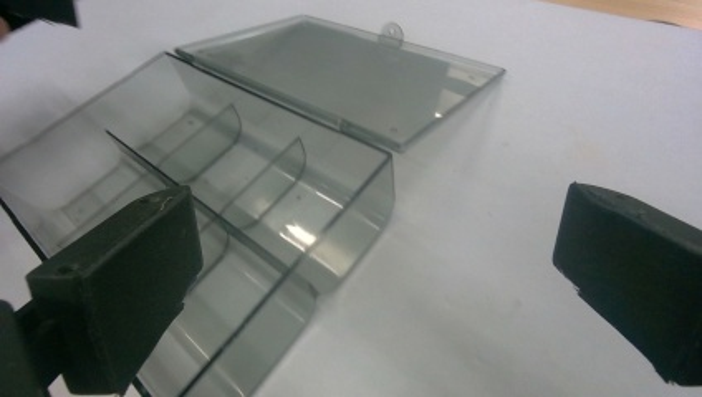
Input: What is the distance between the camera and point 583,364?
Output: Measured from the camera, point 583,364 is 13.6 centimetres away.
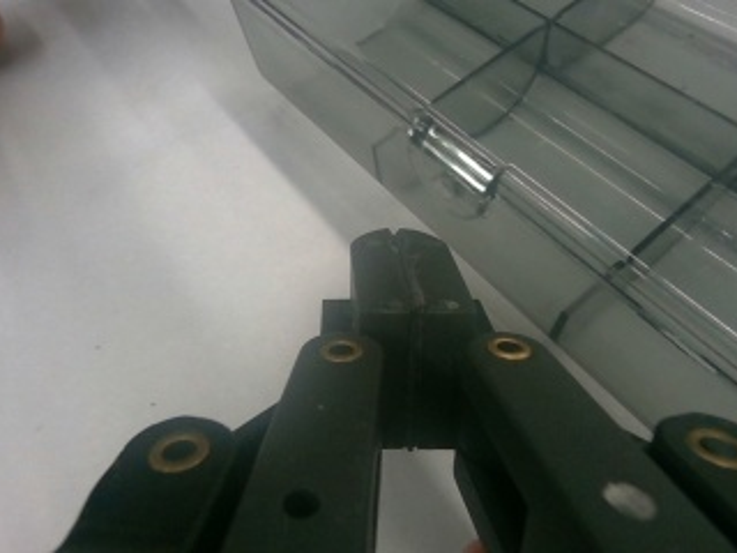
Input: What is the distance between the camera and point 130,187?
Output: Measured from the camera, point 130,187 is 15.7 centimetres away.
